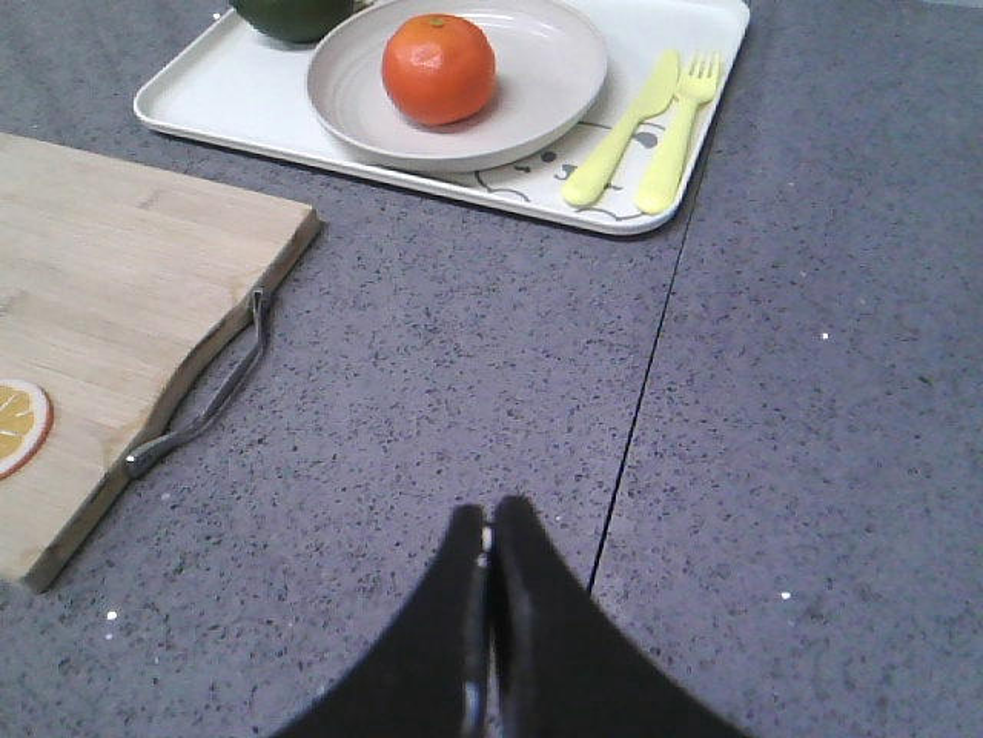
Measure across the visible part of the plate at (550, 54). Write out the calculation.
Physical size ≈ 19.2 cm
Edge pixels: (307, 86), (601, 86)
Size in pixels = 601 - 307 = 294 px
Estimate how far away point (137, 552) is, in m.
0.33
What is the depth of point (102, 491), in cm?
33.4
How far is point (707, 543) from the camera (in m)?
0.32
